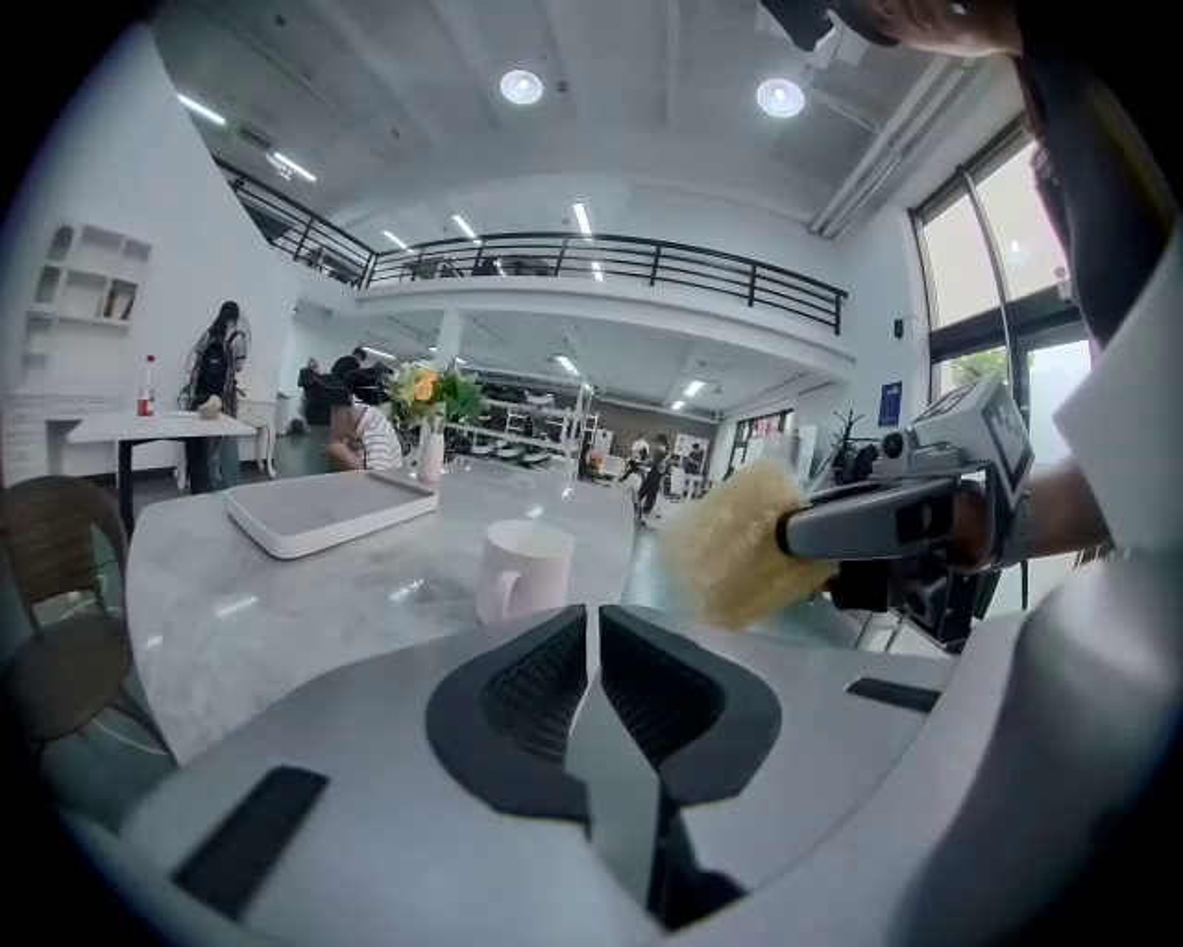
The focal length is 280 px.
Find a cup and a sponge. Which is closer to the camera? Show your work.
Cup: at (522, 568), depth ~ 21.5 cm
Sponge: at (740, 546), depth ~ 13.8 cm
Depths: 13.8 < 21.5
Answer: sponge
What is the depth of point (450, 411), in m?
0.64
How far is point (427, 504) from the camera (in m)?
0.45
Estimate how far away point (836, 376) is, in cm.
258.8
